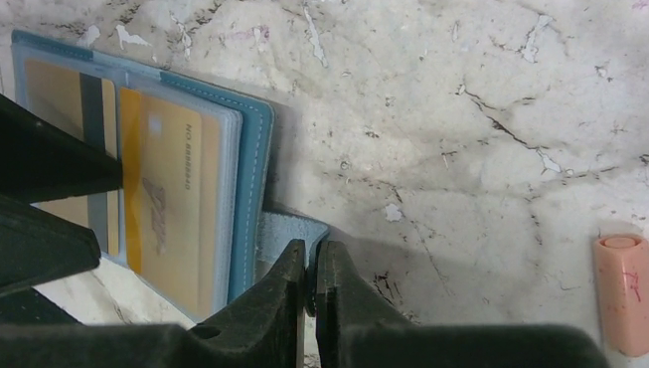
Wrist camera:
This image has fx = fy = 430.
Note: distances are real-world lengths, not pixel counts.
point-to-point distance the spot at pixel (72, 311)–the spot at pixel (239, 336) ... 24.0 centimeters.
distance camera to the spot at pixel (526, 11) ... 11.2 centimeters.
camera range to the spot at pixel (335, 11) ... 13.6 centimeters.
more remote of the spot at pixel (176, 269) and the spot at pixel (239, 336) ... The spot at pixel (176, 269).
